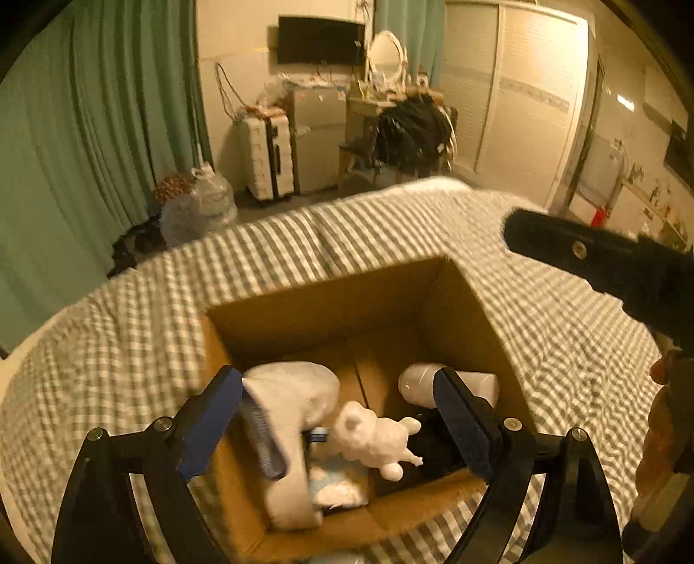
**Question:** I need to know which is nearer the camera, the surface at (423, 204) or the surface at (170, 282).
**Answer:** The surface at (170, 282)

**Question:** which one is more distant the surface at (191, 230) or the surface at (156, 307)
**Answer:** The surface at (191, 230)

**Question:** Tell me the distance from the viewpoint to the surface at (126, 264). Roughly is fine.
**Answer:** 128 centimetres

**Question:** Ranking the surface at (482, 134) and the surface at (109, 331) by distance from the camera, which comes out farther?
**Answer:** The surface at (482, 134)

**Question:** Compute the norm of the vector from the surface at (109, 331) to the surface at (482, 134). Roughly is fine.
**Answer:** 286 centimetres

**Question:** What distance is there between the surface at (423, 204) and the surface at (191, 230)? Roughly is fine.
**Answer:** 146 centimetres

